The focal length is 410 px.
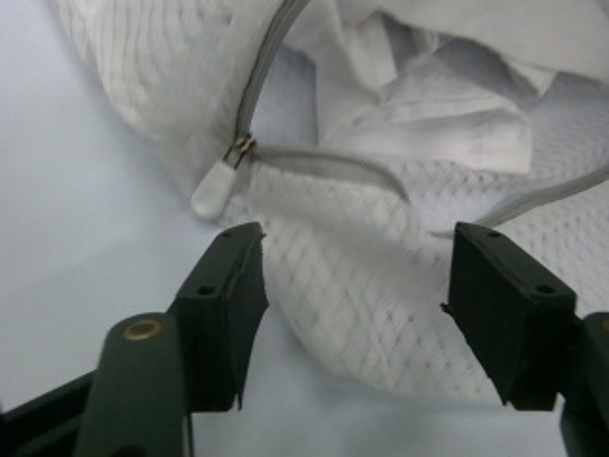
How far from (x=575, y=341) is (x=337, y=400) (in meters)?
0.078

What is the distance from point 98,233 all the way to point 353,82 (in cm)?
9.8

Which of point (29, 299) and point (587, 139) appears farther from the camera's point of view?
point (587, 139)

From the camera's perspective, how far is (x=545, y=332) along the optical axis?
0.065m

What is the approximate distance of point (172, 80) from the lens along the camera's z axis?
0.114 metres

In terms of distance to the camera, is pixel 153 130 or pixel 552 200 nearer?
pixel 153 130

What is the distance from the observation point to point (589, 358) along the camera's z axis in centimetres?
5.9

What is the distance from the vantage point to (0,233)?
4.94 inches

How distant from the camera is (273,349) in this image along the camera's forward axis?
12.7cm

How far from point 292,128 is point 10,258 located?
0.098 metres

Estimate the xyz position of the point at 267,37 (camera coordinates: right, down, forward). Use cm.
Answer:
(-1.0, -5.1, 11.1)

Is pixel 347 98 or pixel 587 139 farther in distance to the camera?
pixel 587 139

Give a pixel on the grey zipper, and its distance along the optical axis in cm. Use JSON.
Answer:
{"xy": [314, 160], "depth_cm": 12.4}

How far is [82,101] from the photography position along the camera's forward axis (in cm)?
14.4

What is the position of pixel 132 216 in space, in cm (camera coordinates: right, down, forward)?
(-5.5, -0.4, 13.3)

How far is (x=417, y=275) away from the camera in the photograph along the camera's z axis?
0.410 ft

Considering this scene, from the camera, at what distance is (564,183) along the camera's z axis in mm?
164

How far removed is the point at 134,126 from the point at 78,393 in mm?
83
